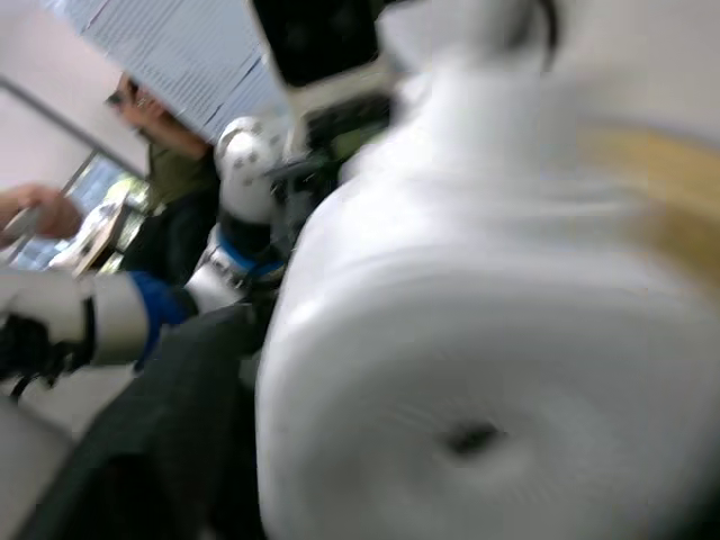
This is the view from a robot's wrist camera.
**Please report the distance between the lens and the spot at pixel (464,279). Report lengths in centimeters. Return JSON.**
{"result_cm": 6.1}

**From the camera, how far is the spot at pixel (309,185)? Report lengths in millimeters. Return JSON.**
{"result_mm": 162}

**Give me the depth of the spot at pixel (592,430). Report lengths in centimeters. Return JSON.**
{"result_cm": 6.2}

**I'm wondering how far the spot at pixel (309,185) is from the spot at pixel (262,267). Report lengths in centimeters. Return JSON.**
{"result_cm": 18.1}

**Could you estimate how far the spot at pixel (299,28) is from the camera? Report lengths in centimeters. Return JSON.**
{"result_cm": 14.6}

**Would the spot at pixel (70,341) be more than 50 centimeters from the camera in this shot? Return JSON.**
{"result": false}

